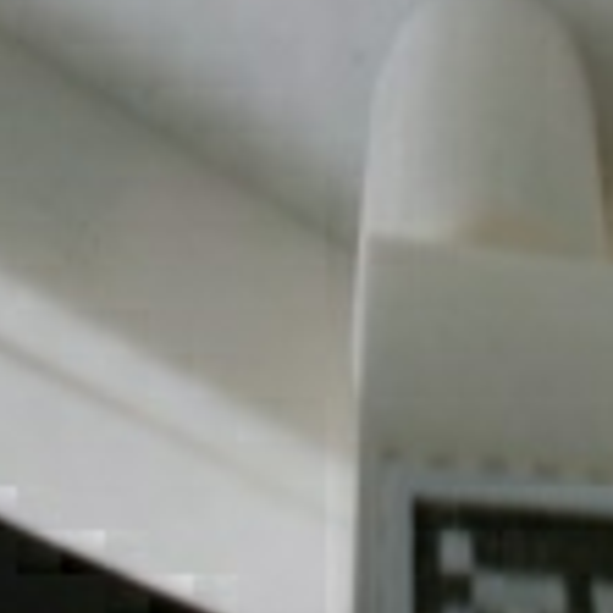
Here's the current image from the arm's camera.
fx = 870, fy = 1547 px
[request] How far does the camera sit from point <295, 488>?
[reply] From the lens, point <295, 488> is about 12.7 centimetres away.
[request] camera to point <13, 162> distance pls
[reply] From the lens, point <13, 162> is about 12.6 centimetres away.
[request] From point <383, 599>, how far is point <107, 2>?
[reply] Point <383, 599> and point <107, 2> are 7.6 centimetres apart.
[request] Please report the distance between the lens and point <383, 599>.
[reply] From the lens, point <383, 599> is about 7.3 centimetres away.
[request] Guess how far point <107, 2> is from the lens.
[reply] The depth of point <107, 2> is 12.9 centimetres.
[request] I want to know how far point <212, 334> is from the camera.
[reply] The z-distance from the camera to point <212, 334> is 12.6 centimetres.
[request] What distance is point <289, 566> from the camera at?
[reply] The depth at point <289, 566> is 13.4 centimetres.
